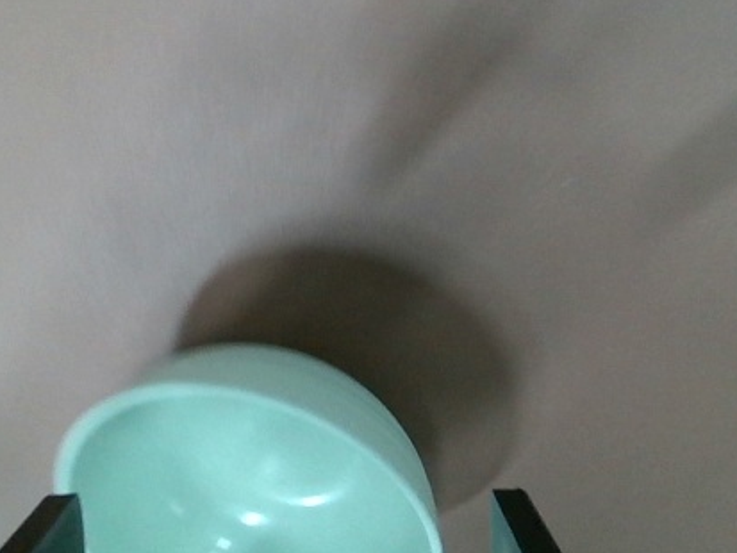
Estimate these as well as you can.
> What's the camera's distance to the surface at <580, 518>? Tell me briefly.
Estimated at 27.6 cm.
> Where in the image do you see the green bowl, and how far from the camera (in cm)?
<250, 503>, 28.7 cm
